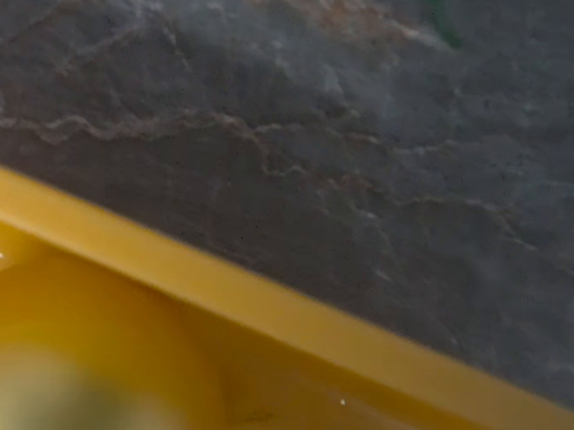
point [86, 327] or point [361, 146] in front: point [86, 327]
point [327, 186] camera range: 14.5 cm
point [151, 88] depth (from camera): 13.2 cm
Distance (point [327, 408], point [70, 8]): 10.3 cm
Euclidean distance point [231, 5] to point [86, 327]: 8.1 cm
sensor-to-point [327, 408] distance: 14.3 cm
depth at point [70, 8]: 12.6 cm
